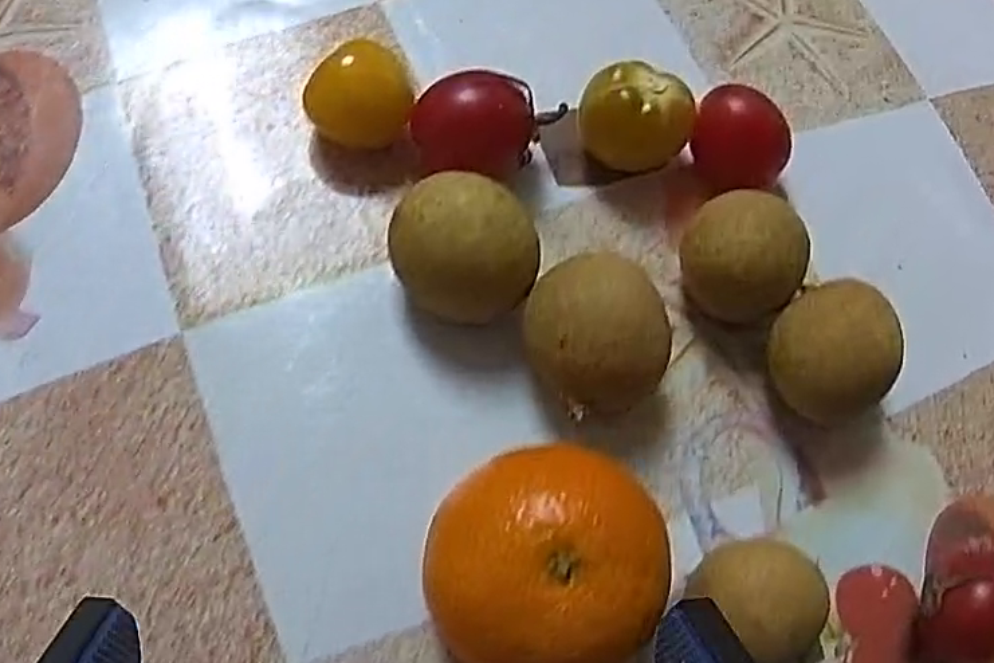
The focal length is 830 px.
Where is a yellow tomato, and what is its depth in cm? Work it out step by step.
Position in the image: (361, 91)
Edges: (310, 74), (407, 113)
Size in pixels = √((407 − 310)² + (113 − 74)²) = 105 px
Real size ≈ 2.1 cm
Distance from the camera = focal length × real size ÷ size in pixels = 830 × 2.1 ÷ 105 = 16.6 cm
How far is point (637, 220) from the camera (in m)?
0.164
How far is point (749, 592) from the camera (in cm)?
12.2
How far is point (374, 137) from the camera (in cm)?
16.0
